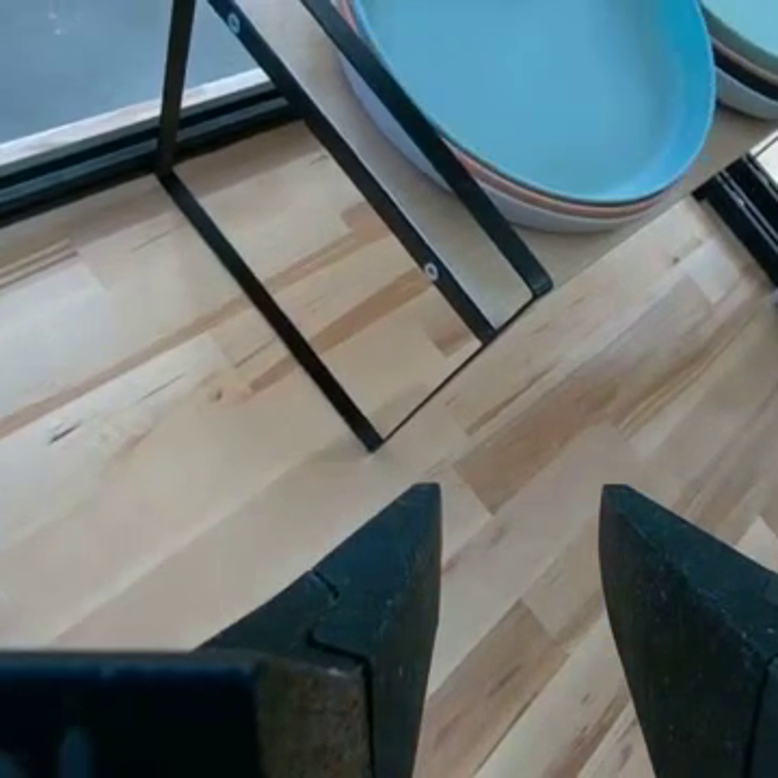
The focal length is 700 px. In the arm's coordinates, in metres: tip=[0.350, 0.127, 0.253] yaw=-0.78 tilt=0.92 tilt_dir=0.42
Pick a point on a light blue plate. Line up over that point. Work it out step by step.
Light blue plate: pixel (560, 85)
Where the gripper would land: (244, 676)
Gap right in the image: about 0.073 m
Gap up in the image: about 0.234 m
Image right, in the arm's axes = (cos(yaw), sin(yaw)) = (cos(-0.78), sin(-0.78)) = (0.711, -0.703)
Image up, in the arm's axes = (-sin(yaw), cos(yaw)) = (0.703, 0.711)
Move = gap right * image right + gap up * image up = 0.073 * (0.711, -0.703) + 0.234 * (0.703, 0.711) = (0.216, 0.115) m
Goal = tip + move = (0.350, 0.127) + (0.216, 0.115) = (0.566, 0.242) m
Length of the move = sqrt(0.216^2 + 0.115^2) = 0.245 m
Lined up to begin with (within 0.02 m)? 0.245 >= 0.02, so no
